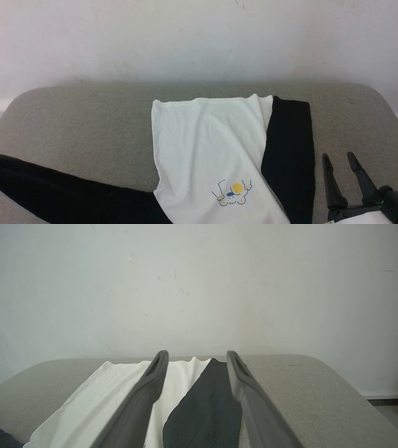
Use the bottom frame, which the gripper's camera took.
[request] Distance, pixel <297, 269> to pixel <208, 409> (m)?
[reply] In the real scene, pixel <297, 269> and pixel <208, 409> are separated by 0.49 meters, point to point.
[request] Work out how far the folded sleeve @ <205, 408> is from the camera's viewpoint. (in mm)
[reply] The folded sleeve @ <205, 408> is at a depth of 294 millimeters.
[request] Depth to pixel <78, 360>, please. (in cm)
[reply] Pixel <78, 360> appears at a camera distance of 59 centimeters.
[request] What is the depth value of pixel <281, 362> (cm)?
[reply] Looking through the camera, pixel <281, 362> is about 44 centimeters away.
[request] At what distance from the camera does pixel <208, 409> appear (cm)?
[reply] Pixel <208, 409> lies at roughly 29 centimeters from the camera.
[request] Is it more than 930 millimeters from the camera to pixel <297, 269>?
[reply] No.
